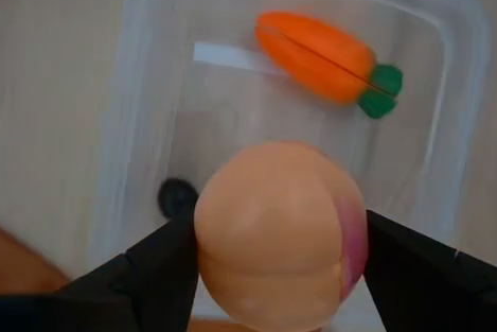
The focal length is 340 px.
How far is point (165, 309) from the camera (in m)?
0.07
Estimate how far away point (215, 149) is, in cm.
21.3
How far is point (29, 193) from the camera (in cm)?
19.6
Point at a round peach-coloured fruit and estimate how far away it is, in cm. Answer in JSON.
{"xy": [280, 212], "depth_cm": 7.9}
